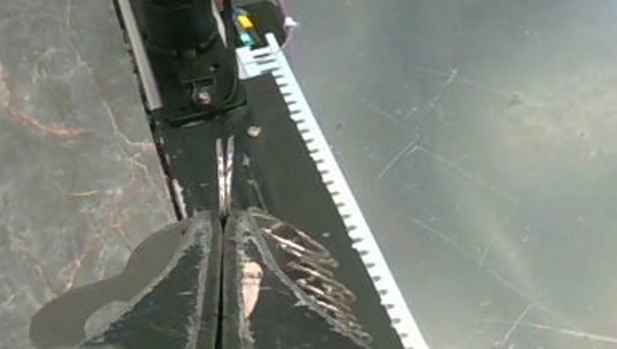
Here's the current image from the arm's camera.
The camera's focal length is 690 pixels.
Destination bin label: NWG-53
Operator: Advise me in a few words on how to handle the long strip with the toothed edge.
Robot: Hold it gently without bending it.
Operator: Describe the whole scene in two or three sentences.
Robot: A long black piece with a white toothed strip along one side runs diagonally through the view, with a dark mechanical part near the top. Dark gripper fingers with worn, scratched edges reach in from the bottom. To the left is a grey surface with brownish veins, and to the right is a smooth grey surface with pale scratches.
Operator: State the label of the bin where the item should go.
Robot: NWG-53
Operator: The point @ [568, 76] is how far from the camera? Answer in a sentence.
Robot: From the viewpoint of this photo, the point @ [568, 76] is 0.623 m away.
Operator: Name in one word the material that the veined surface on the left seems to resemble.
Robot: Stone
